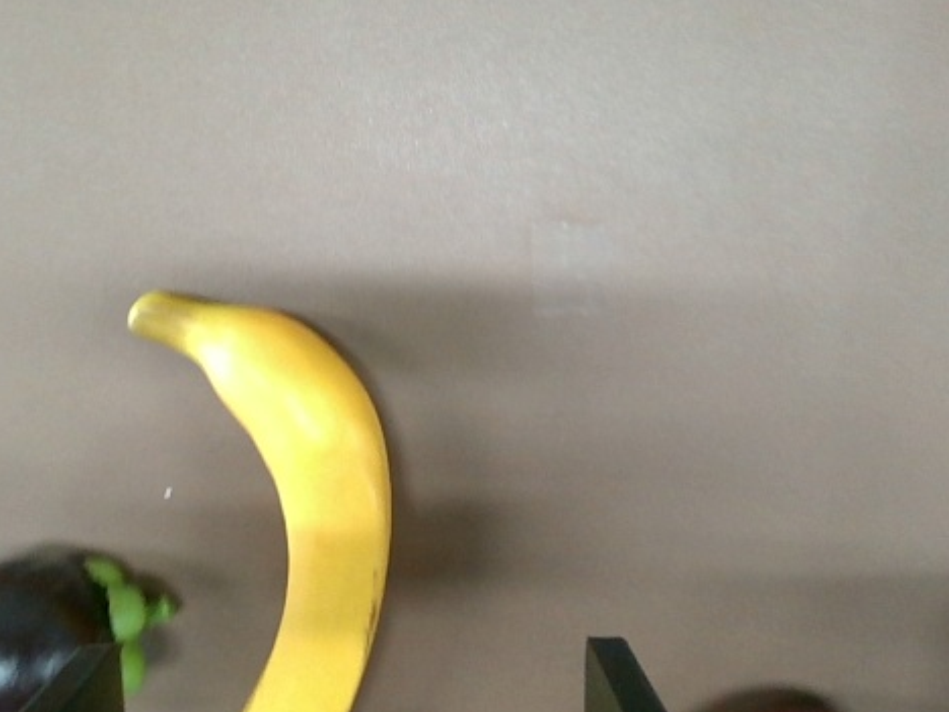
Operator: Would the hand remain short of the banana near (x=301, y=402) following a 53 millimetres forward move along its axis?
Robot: Yes
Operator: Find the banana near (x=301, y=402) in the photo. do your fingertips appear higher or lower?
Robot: Lower
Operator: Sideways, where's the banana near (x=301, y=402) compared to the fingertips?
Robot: Left 0.9 inches
